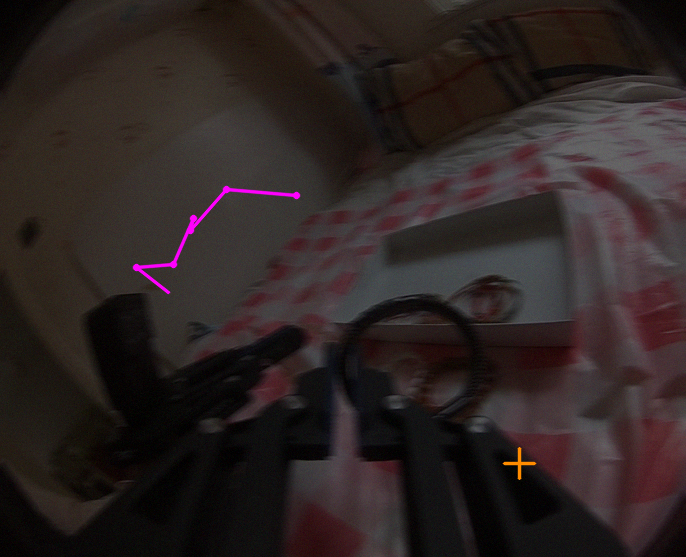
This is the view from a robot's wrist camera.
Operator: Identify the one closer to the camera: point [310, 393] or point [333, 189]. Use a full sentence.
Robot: Depth-wise, of point [310, 393] and point [333, 189], the nearer is point [310, 393].
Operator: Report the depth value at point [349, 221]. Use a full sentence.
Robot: Along the camera's viewing axis, point [349, 221] is 76.5 centimeters out.
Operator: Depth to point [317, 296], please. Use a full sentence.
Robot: Point [317, 296] sits 47.9 centimeters from the camera.
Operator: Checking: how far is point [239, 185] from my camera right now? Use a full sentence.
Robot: The distance between the lens and point [239, 185] is 86.4 centimeters.
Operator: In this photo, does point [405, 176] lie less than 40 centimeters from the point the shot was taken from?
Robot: No.
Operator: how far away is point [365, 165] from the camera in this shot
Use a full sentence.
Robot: The camera's distance to point [365, 165] comes out to 102.7 centimeters.
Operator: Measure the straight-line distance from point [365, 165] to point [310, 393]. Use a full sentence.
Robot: The real-world distance between point [365, 165] and point [310, 393] is approximately 109.3 centimeters.
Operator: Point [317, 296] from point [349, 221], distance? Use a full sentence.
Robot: In the real scene, point [317, 296] and point [349, 221] are separated by 36.0 centimeters, point to point.
